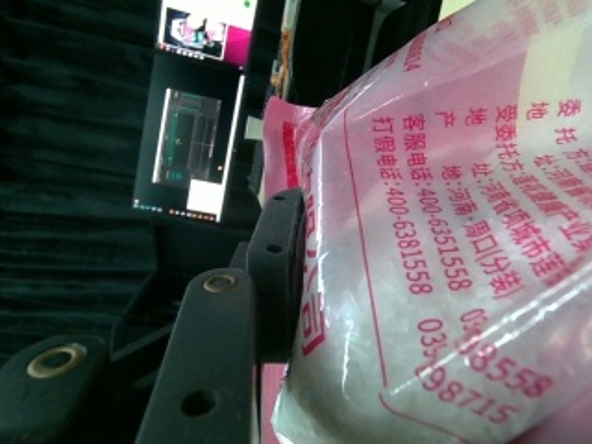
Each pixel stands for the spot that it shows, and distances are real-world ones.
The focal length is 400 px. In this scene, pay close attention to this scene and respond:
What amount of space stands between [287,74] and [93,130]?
1.211 metres

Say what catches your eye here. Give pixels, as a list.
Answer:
- bag (498, 230)

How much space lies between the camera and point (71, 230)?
206.0 cm

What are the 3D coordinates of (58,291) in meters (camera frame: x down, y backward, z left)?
(0.344, -2.097, 1.169)

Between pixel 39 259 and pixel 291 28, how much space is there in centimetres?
169.6

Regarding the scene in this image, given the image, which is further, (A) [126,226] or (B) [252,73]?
(A) [126,226]

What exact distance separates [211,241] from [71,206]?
2.321 feet

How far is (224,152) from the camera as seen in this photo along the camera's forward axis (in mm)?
1736

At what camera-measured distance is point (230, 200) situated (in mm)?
1779

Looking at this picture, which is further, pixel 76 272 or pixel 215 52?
pixel 76 272

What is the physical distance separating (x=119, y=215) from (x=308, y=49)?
1.342m

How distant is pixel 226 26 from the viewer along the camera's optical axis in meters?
1.685

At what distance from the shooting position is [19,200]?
2030 mm

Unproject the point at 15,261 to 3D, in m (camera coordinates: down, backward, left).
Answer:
(0.193, -2.072, 1.350)

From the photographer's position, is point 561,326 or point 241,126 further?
point 241,126

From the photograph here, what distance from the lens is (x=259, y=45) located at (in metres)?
1.695

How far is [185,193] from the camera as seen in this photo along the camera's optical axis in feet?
5.793

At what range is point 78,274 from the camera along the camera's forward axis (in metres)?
2.090
